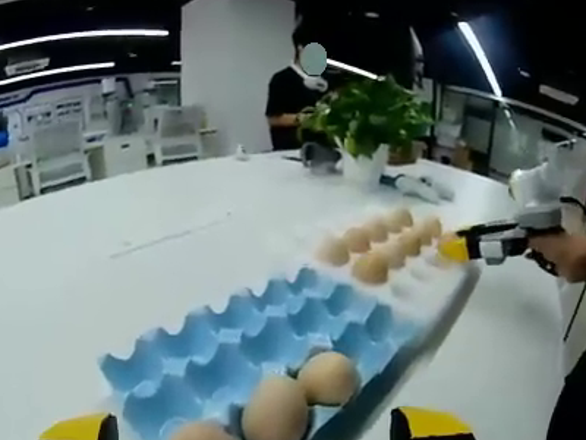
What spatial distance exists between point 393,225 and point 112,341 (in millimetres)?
413

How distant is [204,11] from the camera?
302.9cm

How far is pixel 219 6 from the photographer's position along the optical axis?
286.1cm

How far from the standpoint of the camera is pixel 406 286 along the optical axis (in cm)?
32.4

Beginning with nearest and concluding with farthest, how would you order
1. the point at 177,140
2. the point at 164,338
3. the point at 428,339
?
the point at 164,338, the point at 428,339, the point at 177,140

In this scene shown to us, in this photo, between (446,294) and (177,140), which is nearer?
(446,294)

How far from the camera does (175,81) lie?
630.5 cm

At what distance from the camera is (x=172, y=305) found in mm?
306

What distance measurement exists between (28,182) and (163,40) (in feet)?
16.060

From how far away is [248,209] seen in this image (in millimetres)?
622

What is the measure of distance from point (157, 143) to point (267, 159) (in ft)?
5.745

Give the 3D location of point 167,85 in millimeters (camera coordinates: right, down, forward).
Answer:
(-2714, -3187, 6279)

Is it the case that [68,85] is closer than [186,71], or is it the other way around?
[186,71]

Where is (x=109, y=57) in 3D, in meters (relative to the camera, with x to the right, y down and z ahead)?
(-3.636, -3.627, 5.097)

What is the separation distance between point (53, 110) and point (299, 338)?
25.711 ft

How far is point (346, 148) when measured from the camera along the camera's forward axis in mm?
872

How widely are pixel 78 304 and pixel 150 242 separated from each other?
0.578ft

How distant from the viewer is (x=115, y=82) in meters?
5.746

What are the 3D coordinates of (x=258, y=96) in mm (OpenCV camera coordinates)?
(-334, -1358, 3196)

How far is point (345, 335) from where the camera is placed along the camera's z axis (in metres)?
0.243

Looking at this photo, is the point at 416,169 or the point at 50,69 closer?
the point at 416,169

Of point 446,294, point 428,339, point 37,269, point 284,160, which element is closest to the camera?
point 428,339

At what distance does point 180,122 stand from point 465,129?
5582mm
